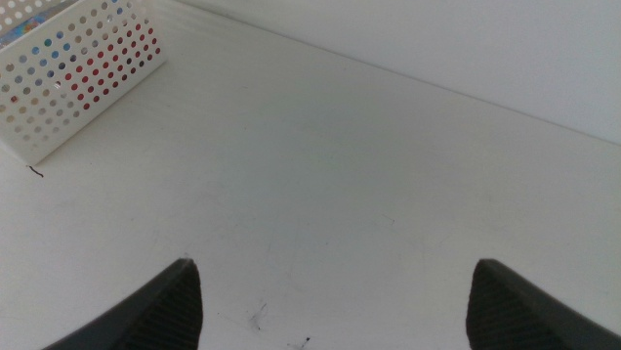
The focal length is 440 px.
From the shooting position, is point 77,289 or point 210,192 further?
point 210,192

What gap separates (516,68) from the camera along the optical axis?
513 mm

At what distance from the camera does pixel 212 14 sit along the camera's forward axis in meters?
0.696

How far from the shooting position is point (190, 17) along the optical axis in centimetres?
69.4

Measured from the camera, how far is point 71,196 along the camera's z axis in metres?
0.487

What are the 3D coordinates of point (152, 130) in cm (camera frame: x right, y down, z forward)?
(-19.5, -5.5, 54.5)

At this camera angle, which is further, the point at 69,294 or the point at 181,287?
the point at 69,294

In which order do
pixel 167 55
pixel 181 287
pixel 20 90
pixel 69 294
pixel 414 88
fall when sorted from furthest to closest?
1. pixel 167 55
2. pixel 414 88
3. pixel 20 90
4. pixel 69 294
5. pixel 181 287

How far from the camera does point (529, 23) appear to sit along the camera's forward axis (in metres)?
0.467

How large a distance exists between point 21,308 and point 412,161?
42.5 cm

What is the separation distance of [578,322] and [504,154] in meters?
0.469

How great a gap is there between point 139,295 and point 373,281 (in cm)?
35.1

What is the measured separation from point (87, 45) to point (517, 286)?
530mm

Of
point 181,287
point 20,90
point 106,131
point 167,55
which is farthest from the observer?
point 167,55

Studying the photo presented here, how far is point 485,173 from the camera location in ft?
1.646

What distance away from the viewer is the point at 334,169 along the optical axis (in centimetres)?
50.6

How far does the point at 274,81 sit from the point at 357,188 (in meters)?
0.204

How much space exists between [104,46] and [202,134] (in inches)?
6.00

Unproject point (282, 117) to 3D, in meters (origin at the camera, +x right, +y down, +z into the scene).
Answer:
(-0.035, -0.072, 0.557)

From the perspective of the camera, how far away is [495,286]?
0.337ft

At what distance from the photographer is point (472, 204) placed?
47.6 cm

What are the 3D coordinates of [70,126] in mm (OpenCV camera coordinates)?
(-291, -59, 534)

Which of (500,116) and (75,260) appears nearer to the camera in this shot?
(75,260)
